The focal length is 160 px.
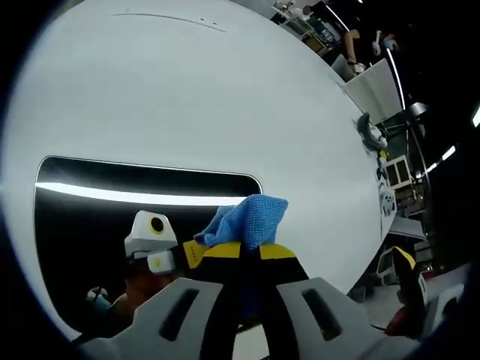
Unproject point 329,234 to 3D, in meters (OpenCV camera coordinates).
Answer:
(0.130, 0.088, 0.214)

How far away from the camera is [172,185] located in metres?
0.118

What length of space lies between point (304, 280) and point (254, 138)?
159 mm

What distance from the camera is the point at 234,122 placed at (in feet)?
0.581

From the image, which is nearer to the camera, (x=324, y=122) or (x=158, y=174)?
(x=158, y=174)

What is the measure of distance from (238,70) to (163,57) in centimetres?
12.5

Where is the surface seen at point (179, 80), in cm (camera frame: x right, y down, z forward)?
(-8.0, -11.9, 15.3)

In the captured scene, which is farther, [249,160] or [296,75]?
[296,75]

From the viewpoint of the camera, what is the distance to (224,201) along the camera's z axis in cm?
13.8

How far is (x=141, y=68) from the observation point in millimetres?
128

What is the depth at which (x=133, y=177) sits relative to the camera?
0.101m

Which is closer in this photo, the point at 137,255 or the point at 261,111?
the point at 137,255

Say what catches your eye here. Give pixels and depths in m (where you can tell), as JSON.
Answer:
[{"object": "mirror", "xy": [90, 209]}, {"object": "blue cloth", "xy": [247, 220], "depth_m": 0.115}, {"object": "white table", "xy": [187, 90], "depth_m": 0.155}]

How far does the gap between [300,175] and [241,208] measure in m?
0.124

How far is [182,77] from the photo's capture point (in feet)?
0.513

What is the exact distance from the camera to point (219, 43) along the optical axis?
0.224 m

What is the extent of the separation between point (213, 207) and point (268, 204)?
0.046 m

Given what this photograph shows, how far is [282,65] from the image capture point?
0.329 metres
